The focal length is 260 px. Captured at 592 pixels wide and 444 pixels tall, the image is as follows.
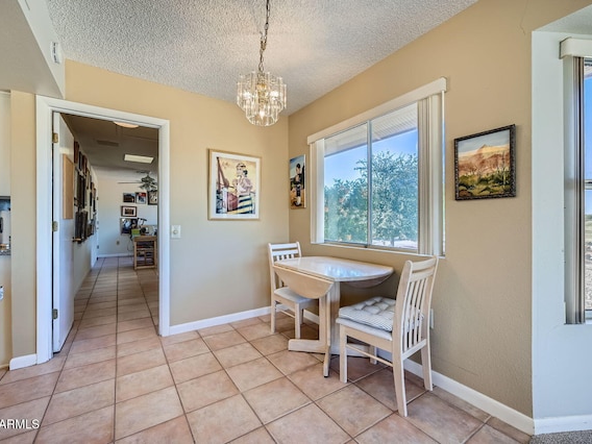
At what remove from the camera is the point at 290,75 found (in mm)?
2391

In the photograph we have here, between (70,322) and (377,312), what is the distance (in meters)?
3.02

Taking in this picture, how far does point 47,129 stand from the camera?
2064 millimetres

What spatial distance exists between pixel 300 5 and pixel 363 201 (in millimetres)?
1571

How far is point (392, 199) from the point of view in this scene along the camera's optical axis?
219 centimetres

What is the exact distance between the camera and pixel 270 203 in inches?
126

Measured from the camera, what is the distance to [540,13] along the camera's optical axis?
132 cm

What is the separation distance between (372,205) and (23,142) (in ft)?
9.37

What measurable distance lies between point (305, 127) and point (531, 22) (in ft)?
6.67

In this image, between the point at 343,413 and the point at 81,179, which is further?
the point at 81,179

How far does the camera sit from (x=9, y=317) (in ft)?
6.59

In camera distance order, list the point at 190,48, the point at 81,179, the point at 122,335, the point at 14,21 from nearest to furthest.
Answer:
the point at 14,21, the point at 190,48, the point at 122,335, the point at 81,179

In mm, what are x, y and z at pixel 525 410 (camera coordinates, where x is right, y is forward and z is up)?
(1226, 1359, -1003)

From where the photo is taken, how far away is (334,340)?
214 cm

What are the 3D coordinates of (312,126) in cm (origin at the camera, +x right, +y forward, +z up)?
(19, 294, 109)

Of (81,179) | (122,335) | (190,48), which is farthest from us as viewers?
(81,179)

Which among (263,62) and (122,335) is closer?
(263,62)

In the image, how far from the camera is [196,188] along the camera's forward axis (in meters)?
2.73

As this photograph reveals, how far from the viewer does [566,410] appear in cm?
137

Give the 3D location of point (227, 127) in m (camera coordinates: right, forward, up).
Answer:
(-0.77, 2.91, 1.06)

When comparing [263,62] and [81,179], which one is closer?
[263,62]

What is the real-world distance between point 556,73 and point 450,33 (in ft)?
2.18

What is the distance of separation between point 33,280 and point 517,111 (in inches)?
137
